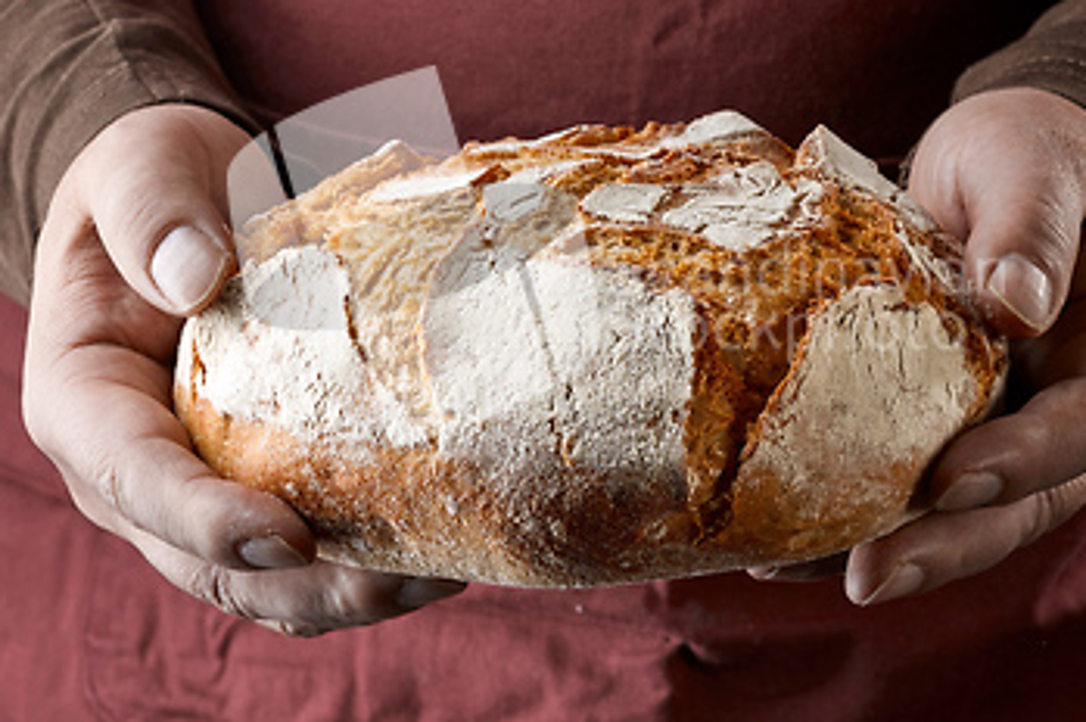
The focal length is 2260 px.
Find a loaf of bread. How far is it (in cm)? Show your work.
Position in the image: (592, 356)
Edge pixels: (175, 375), (997, 337)
Size in the image = √((997 - 175)² + (375 - 337)²) = 823 px
True size ≈ 21.0 cm
Depth = focal length · true size / size in the image = 2260 · 21.0 / 823 = 57.7 cm
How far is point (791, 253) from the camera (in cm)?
58.1
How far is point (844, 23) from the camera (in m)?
0.705
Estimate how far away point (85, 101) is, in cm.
67.7
